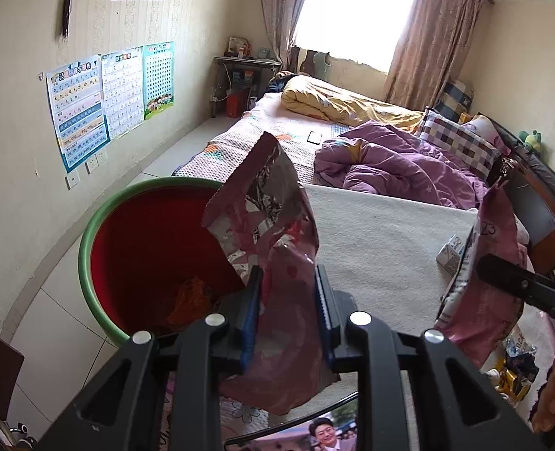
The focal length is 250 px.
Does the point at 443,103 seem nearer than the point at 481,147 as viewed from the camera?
No

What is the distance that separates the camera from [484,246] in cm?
11.7

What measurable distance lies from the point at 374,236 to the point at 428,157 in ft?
3.38

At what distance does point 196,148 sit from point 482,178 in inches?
91.33

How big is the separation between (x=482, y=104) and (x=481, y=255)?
2.92 m

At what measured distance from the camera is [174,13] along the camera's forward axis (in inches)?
47.44

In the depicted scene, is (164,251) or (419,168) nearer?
(164,251)

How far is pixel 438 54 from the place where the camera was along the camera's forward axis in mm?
1771

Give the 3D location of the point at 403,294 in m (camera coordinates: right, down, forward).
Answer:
(0.165, 0.094, 0.287)

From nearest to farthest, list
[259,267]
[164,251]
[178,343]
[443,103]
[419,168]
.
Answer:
[178,343]
[259,267]
[164,251]
[419,168]
[443,103]

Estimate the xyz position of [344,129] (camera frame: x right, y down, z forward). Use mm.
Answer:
(461, -660, 1567)

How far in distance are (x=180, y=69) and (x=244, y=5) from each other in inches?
49.47

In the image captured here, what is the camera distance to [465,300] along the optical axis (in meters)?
0.12

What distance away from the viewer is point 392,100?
2.33 m

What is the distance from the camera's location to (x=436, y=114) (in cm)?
139.2

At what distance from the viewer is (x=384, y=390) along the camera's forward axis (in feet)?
0.15

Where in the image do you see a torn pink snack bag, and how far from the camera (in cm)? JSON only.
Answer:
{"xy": [267, 224], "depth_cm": 12.4}

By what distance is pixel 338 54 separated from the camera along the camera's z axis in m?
2.19
